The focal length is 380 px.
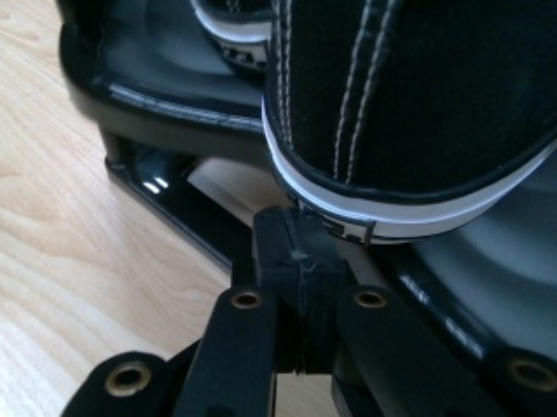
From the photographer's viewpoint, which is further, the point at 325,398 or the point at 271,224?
the point at 325,398

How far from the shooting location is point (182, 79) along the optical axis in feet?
0.503

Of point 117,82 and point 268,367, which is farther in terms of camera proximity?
point 117,82

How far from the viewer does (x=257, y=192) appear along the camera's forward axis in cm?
25.8

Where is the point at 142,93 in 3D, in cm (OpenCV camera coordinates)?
(-5.4, -4.6, 14.7)

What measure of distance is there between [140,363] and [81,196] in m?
0.218

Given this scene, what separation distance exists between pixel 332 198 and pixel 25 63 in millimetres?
339

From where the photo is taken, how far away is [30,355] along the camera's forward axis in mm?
187

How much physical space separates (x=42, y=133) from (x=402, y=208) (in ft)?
0.888

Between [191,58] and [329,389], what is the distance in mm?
173

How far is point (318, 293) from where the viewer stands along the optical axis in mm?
80

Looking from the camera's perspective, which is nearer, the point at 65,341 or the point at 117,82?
the point at 117,82

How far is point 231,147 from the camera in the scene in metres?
0.141

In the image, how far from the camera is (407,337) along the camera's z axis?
6.3 cm

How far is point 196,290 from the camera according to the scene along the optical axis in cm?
21.7

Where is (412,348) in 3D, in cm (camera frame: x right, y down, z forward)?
(2.1, 2.2, 6.0)

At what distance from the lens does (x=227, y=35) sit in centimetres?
12.8
